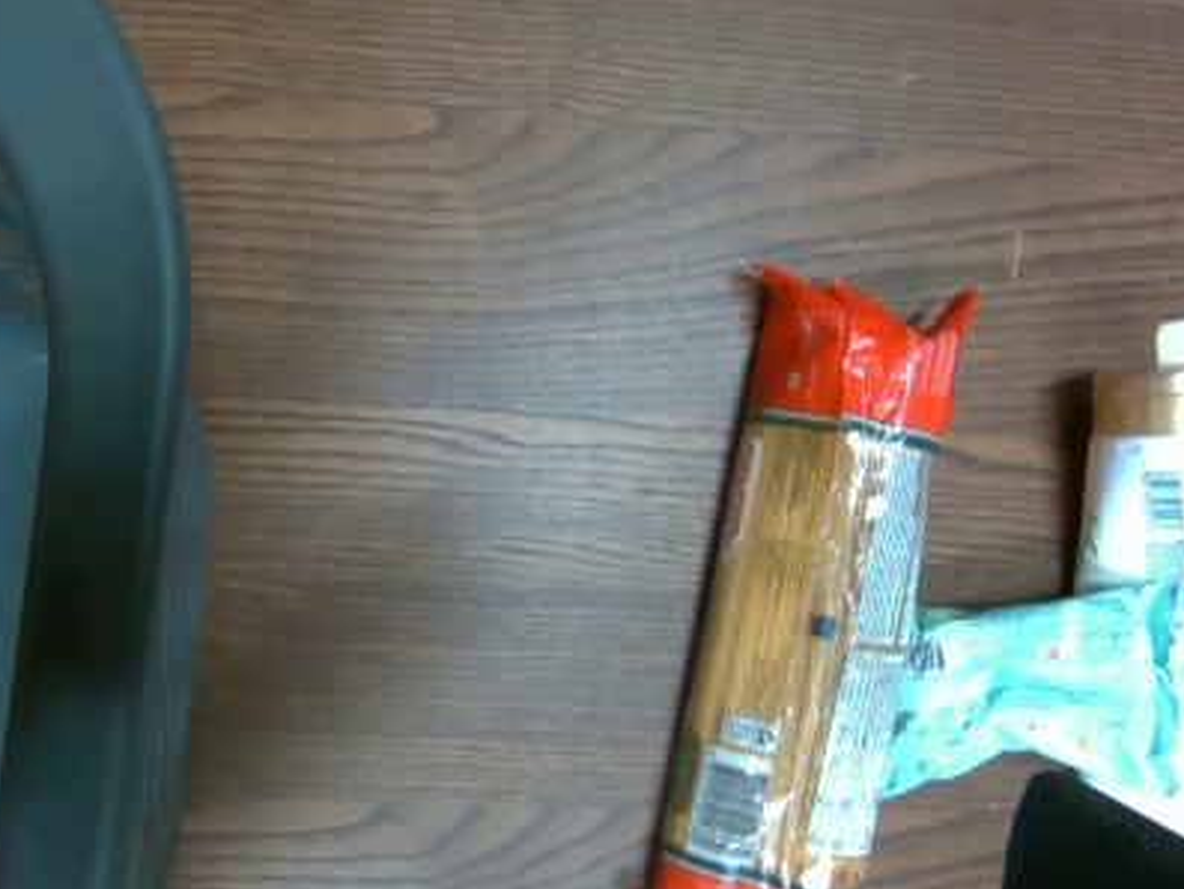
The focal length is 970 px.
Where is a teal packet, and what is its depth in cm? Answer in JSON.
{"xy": [1036, 678], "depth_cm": 38.8}
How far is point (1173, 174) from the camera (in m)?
0.422
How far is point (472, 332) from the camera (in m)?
0.397
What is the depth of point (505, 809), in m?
0.402
